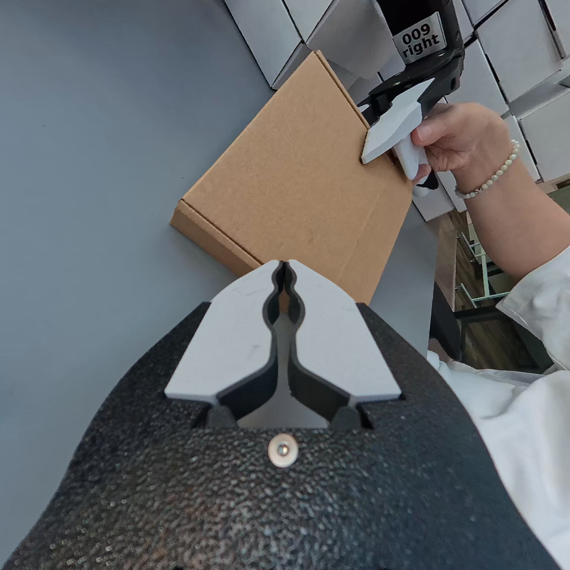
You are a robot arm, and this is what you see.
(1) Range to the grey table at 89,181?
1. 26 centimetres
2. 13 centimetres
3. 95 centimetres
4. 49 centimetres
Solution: 2. 13 centimetres
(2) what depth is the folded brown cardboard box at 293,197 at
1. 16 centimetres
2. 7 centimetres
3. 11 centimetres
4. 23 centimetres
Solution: 1. 16 centimetres
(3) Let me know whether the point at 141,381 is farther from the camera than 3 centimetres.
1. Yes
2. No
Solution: 1. Yes
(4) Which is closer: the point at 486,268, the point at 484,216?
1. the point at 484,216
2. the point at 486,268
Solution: 1. the point at 484,216
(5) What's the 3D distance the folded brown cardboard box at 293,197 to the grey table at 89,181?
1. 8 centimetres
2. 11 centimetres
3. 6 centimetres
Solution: 2. 11 centimetres
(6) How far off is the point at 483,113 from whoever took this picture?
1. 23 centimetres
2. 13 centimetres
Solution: 1. 23 centimetres
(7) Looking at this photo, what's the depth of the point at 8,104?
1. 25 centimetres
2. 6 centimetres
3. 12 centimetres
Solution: 3. 12 centimetres
